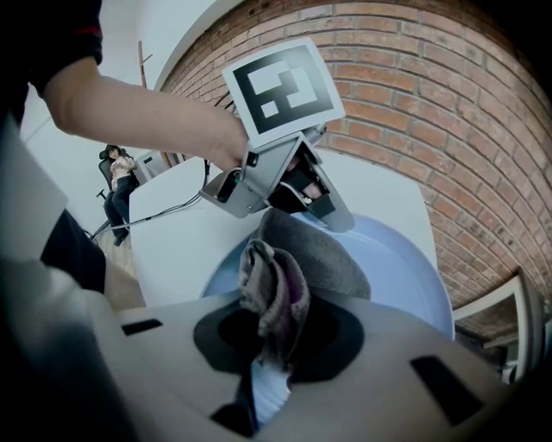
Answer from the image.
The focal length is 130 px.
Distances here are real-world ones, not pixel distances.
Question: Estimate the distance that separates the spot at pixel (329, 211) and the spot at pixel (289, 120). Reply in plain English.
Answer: Roughly 0.089m in a straight line.

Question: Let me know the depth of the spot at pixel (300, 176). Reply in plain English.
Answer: 0.109m from the camera.

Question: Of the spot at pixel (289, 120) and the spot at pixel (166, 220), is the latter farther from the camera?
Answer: Yes

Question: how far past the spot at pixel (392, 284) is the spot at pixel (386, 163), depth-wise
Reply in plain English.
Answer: It's 0.211m deeper.

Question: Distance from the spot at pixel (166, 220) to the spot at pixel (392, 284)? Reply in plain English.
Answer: The distance is about 0.393m.

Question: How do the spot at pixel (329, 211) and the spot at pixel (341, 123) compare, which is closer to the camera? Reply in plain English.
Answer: The spot at pixel (329, 211).

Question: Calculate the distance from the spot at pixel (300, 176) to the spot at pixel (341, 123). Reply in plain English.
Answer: That's roughly 0.413m.

